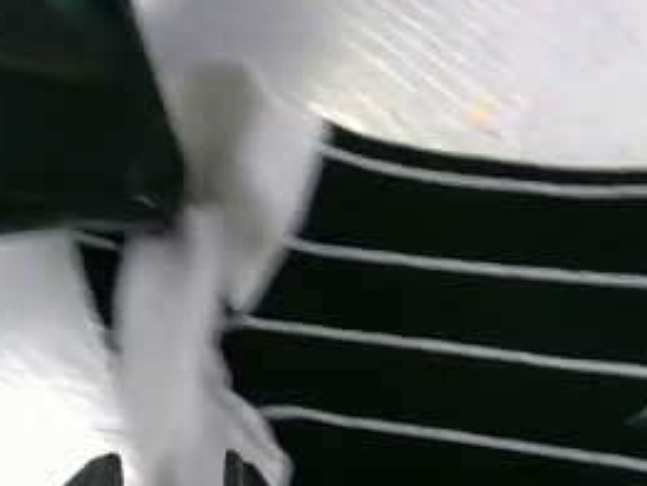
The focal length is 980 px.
The point at column 249, row 115 has a depth from the camera of 19.6 cm.
In this image, the depth of the point at column 345, row 50 is roughly 20.0 cm.
The image puts the point at column 164, row 30 at a depth of 20.4 cm.
The estimated depth of the point at column 380, row 246 from the camera is 19.0 cm.
The distance from the camera to the point at column 407, row 266 is 18.9 cm.
Measured from the camera, the point at column 397, row 48 is 20.0 cm away.
The camera is separated from the point at column 273, row 313 by 18.9 cm.
